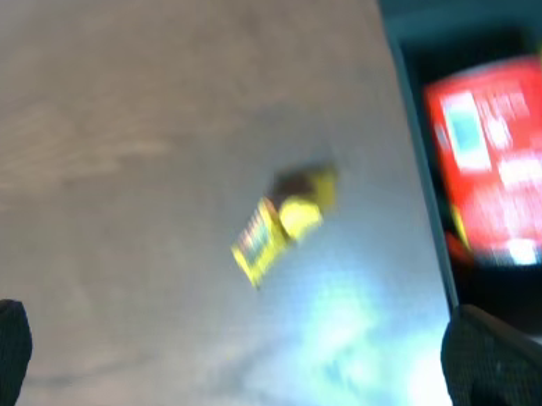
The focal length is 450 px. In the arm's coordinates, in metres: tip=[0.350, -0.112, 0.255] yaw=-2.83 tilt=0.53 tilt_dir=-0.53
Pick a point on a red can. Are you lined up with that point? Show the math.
Red can: pixel (499, 142)
Where the gripper would land: (359, 189)
Offset right in the picture ≈ 0.079 m
Offset up in the picture ≈ 0.037 m
Picture right, in the arm's axes = (cos(yaw), sin(yaw)) = (cos(-2.83), sin(-2.83)) = (-0.952, -0.307)
Picture up, in the arm's axes = (-sin(yaw), cos(yaw)) = (0.307, -0.952)
Move = offset right × picture right + offset up × picture up = 0.079 × (-0.952, -0.307) + 0.037 × (0.307, -0.952) = (-0.064, -0.059) m
Target = tip + move = (0.350, -0.112) + (-0.064, -0.059) = (0.286, -0.171) m
Length of the move = √((-0.064)² + (-0.059)²) = 0.087 m
Lined up (within 0.02 m)? 0.087 ≥ 0.02, so no
